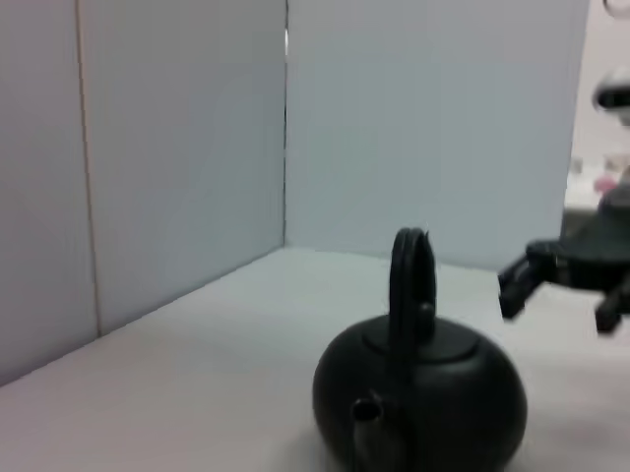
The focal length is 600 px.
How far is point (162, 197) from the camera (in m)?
0.655
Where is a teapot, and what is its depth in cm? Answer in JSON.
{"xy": [416, 393], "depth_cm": 33.1}
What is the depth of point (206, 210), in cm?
73.5
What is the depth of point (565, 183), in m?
0.782
